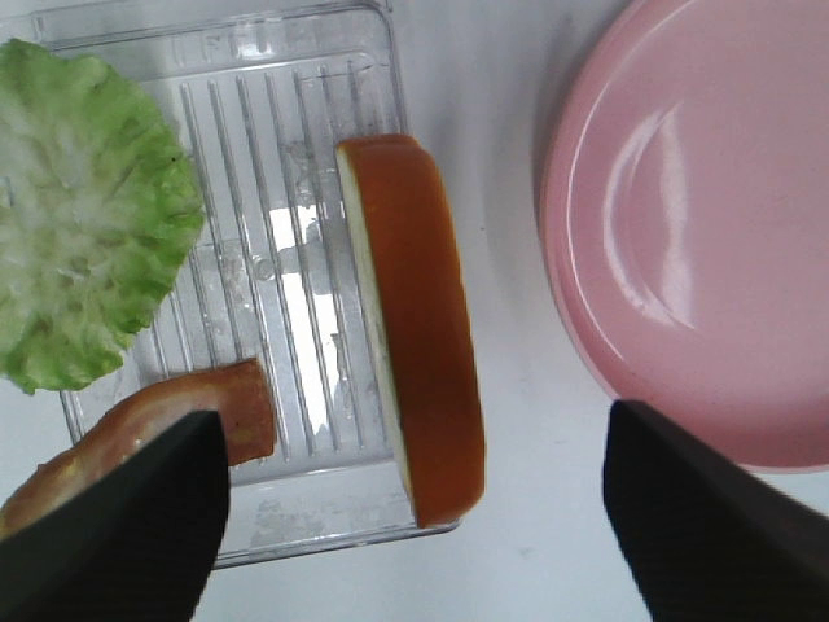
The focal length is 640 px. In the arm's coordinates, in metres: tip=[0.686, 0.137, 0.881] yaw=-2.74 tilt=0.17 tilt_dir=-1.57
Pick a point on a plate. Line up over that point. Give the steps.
Plate: at (687, 191)
Spot straight below the gripper: (405, 418)
Error right in the picture: about 0.126 m
Error up in the picture: about 0.040 m
Picture right, in the arm's axes = (cos(yaw), sin(yaw)) = (cos(-2.74), sin(-2.74)) = (-0.920, -0.391)
Picture up, in the arm's axes = (-sin(yaw), cos(yaw)) = (0.391, -0.920)
Move = error right * picture right + error up * picture up = 0.126 * (-0.920, -0.391) + 0.040 * (0.391, -0.920) = (-0.100, -0.086) m
Target = tip + move = (0.686, 0.137) + (-0.100, -0.086) = (0.586, 0.051) m
Distance to move = sqrt((-0.100)^2 + (-0.086)^2) = 0.132 m
Lined up to begin with (within 0.02 m)? 0.132 >= 0.02, so no
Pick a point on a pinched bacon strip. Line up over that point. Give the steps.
Pinched bacon strip: at (235, 391)
Spot straight below the gripper: (405, 418)
Error right in the picture: about -0.061 m
Error up in the picture: about -0.046 m, after correcting for the viewing angle (in raw pixels, the point is above the landing spot)
Picture right, in the arm's axes = (cos(yaw), sin(yaw)) = (cos(-2.74), sin(-2.74)) = (-0.920, -0.391)
Picture up, in the arm's axes = (-sin(yaw), cos(yaw)) = (0.391, -0.920)
Move = error right * picture right + error up * picture up = -0.061 * (-0.920, -0.391) + (-0.046) * (0.391, -0.920) = (0.038, 0.066) m
Target = tip + move = (0.686, 0.137) + (0.038, 0.066) = (0.724, 0.203) m
Distance to move = sqrt(0.038^2 + 0.066^2) = 0.076 m
Lined up to begin with (within 0.02 m)? 0.076 >= 0.02, so no
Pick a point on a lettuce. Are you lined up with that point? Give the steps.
Lettuce: at (101, 217)
Spot straight below the gripper: (405, 418)
Error right in the picture: about -0.104 m
Error up in the picture: about 0.028 m
Picture right, in the arm's axes = (cos(yaw), sin(yaw)) = (cos(-2.74), sin(-2.74)) = (-0.920, -0.391)
Picture up, in the arm's axes = (-sin(yaw), cos(yaw)) = (0.391, -0.920)
Move = error right * picture right + error up * picture up = -0.104 * (-0.920, -0.391) + 0.028 * (0.391, -0.920) = (0.107, 0.015) m
Target = tip + move = (0.686, 0.137) + (0.107, 0.015) = (0.793, 0.152) m
Distance to move = sqrt(0.107^2 + 0.015^2) = 0.108 m
Lined up (within 0.02 m)? 0.108 >= 0.02, so no
